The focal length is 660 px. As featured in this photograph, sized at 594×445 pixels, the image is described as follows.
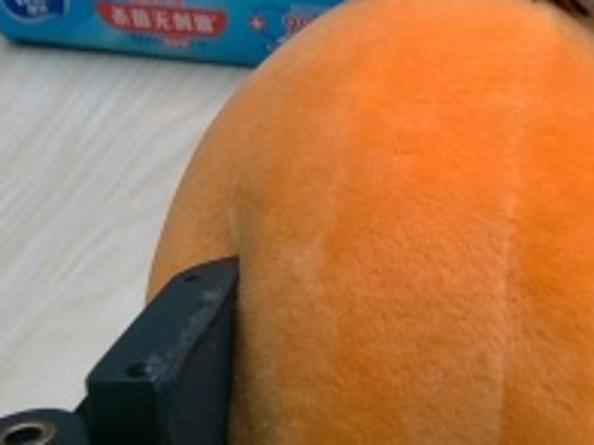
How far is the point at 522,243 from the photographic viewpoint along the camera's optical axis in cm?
7.4

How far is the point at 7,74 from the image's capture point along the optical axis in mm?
333

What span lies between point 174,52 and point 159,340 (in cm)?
26.6

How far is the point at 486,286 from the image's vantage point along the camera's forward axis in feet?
0.239

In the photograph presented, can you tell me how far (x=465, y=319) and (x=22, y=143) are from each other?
10.16 inches

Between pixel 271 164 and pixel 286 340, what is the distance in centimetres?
2.5

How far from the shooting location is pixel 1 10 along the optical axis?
33.3 cm

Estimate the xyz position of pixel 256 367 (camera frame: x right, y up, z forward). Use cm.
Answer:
(-0.5, -1.8, 8.1)

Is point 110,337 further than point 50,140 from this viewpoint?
No

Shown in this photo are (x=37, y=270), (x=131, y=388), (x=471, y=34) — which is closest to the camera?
(x=131, y=388)

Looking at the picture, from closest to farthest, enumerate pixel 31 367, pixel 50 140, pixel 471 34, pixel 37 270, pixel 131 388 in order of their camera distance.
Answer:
pixel 131 388 → pixel 471 34 → pixel 31 367 → pixel 37 270 → pixel 50 140

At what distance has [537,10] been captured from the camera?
97mm

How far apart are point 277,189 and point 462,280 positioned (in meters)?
0.028

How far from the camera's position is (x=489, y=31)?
0.302ft

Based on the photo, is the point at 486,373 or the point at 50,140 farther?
the point at 50,140

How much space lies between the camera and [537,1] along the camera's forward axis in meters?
0.102

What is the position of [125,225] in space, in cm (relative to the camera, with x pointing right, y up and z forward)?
(-6.0, -0.1, 24.9)

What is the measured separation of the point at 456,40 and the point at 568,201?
29 millimetres

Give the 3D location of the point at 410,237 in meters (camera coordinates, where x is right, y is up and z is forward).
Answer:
(0.013, -0.002, 0.076)

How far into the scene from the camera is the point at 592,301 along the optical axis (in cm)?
7.2

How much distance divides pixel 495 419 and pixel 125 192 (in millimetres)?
213

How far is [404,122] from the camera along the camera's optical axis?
8.3 cm

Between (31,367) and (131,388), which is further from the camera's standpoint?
(31,367)
